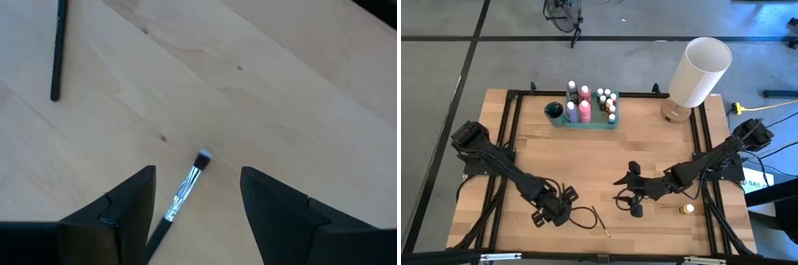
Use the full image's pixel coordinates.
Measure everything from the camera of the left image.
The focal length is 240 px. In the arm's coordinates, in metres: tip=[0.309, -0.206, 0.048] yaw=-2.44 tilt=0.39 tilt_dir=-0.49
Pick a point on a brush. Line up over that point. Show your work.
Brush: at (184, 189)
Spot straight below the gripper: (202, 164)
Offset right in the image ≈ -0.013 m
Offset up in the image ≈ -0.018 m
Image right, in the arm's axes = (cos(yaw), sin(yaw)) = (cos(-2.44), sin(-2.44)) = (-0.764, -0.645)
Image up, in the arm's axes = (-sin(yaw), cos(yaw)) = (0.645, -0.764)
Move = offset right * image right + offset up * image up = -0.013 * (-0.764, -0.645) + (-0.018) * (0.645, -0.764) = (-0.002, 0.022) m
New position = tip + move = (0.309, -0.206) + (-0.002, 0.022) = (0.307, -0.184) m
Distance to move = sqrt((-0.002)^2 + 0.022^2) = 0.022 m
Lined up to begin with (within 0.02 m)? 0.022 >= 0.02, so no
